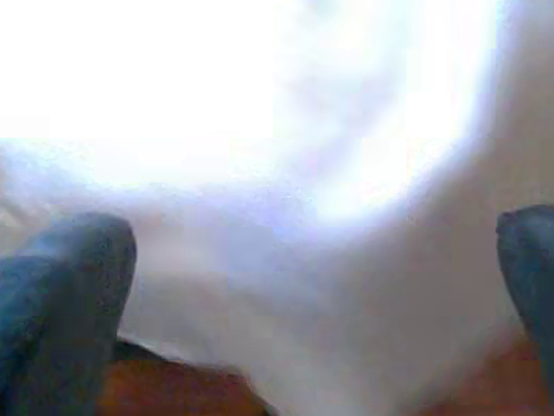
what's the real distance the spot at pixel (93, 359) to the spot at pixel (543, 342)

Approx. 2.7 inches.

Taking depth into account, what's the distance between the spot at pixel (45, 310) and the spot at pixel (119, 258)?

Approx. 1.1 inches.

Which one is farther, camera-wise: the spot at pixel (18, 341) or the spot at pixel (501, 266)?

The spot at pixel (501, 266).

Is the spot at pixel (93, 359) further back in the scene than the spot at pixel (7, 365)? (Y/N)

Y.

